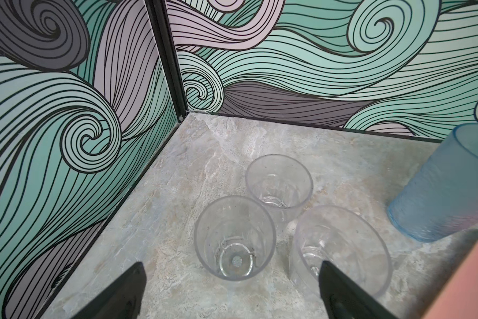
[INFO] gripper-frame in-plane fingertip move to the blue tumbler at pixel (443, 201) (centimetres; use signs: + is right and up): 24.7, -4.4
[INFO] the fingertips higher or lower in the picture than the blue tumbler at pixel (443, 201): lower
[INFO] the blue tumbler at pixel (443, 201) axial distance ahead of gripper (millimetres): 107
